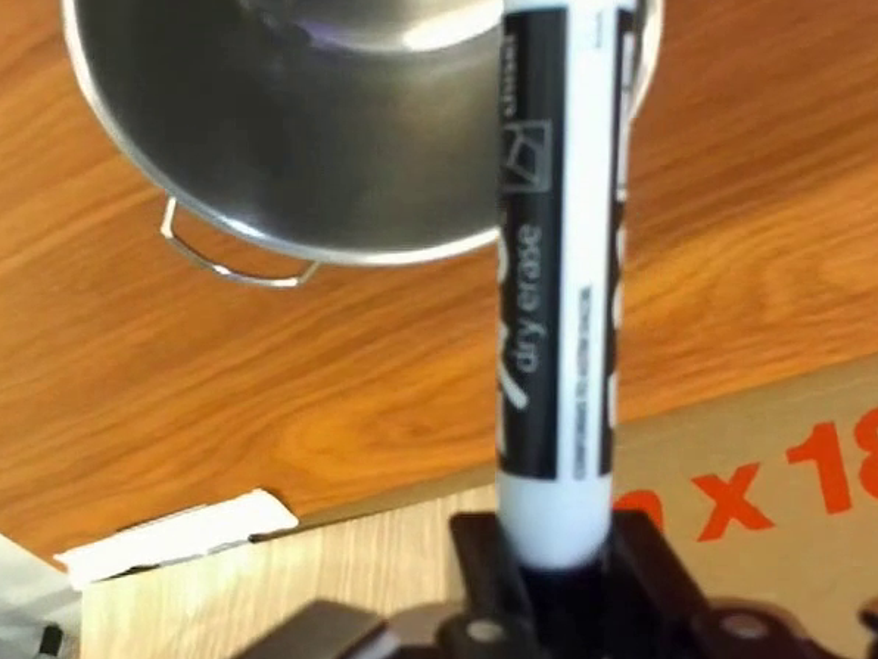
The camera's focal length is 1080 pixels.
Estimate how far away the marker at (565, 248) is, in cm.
14.9
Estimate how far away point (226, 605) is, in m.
0.426
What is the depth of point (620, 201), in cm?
14.6
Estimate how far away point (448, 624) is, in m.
0.131
